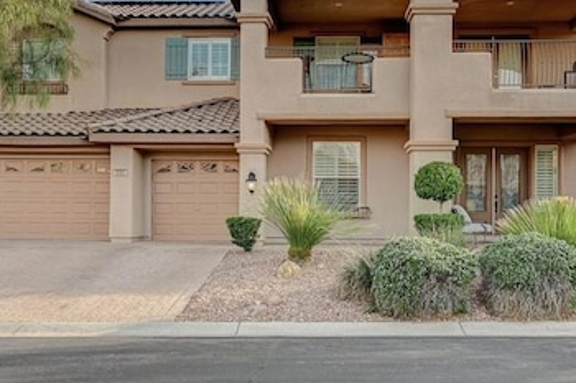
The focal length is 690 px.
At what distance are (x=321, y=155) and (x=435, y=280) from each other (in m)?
8.15

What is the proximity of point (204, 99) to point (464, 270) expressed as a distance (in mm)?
10833

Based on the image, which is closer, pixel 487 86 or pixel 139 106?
pixel 487 86

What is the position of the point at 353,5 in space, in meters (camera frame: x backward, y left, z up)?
(-17.29, -1.66, 4.76)

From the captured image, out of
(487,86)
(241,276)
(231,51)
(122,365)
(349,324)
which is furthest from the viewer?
(231,51)

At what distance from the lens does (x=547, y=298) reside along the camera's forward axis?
10360 mm

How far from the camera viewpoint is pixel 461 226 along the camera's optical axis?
13568 millimetres

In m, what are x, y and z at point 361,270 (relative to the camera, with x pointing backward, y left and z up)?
(-11.36, -1.20, -1.28)

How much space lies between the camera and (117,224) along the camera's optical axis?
17.5 m

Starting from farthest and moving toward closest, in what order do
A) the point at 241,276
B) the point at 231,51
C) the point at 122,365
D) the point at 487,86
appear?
the point at 231,51
the point at 487,86
the point at 241,276
the point at 122,365

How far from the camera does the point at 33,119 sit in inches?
745

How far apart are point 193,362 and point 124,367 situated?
0.78 metres

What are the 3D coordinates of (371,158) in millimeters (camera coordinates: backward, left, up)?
(-17924, -2173, 868)

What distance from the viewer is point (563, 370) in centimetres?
766

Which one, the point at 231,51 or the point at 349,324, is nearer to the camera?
the point at 349,324

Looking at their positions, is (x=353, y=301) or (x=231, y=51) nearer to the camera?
(x=353, y=301)

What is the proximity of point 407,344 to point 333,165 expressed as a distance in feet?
31.0

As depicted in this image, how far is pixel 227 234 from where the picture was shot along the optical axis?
59.7 ft

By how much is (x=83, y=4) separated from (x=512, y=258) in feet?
44.5

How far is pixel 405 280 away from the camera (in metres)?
10.5

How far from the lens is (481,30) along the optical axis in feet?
61.2

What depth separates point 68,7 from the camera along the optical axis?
16123mm

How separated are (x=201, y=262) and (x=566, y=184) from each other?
10.0 m
